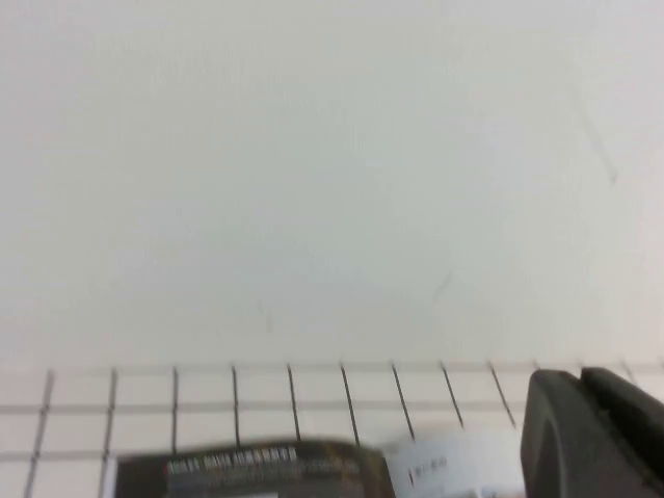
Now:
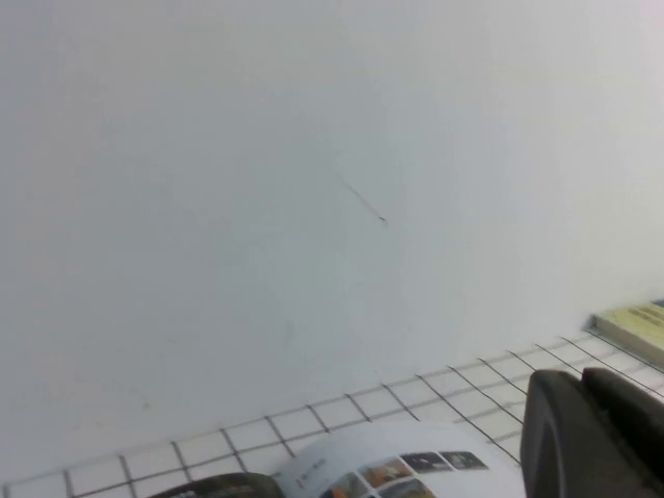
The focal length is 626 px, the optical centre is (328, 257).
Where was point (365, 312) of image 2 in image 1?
[541, 290]
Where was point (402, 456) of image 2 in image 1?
hidden
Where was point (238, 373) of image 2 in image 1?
[374, 321]
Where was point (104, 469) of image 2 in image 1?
[215, 380]
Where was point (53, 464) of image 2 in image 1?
[167, 361]
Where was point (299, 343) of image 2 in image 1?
[452, 306]
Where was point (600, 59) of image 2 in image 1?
out of view
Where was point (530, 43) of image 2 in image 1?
out of view
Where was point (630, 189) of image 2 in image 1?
out of view
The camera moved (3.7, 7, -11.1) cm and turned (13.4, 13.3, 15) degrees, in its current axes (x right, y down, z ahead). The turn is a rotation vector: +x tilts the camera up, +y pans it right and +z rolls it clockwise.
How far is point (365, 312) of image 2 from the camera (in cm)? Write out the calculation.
In image 1: (541, 290)
Lens distortion: small
Without the rotation = (541, 290) rotated by (-13.4, -13.3, -15) degrees = (413, 397)
Shift in y = 397 − 312 = 85 px
Pixels from centre = 397 − 257 = 140 px
Depth = (focal length × move down − pixels from centre × move ahead) ÷ shift = (626 × 7 − 140 × (-11.1)) ÷ 85 = (4382 − (-1554)) ÷ 85 = 5936 ÷ 85 = 69.8 cm
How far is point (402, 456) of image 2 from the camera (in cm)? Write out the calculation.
In image 1: hidden, so can't triangulate
Depth by eye ≈ 56.8 cm
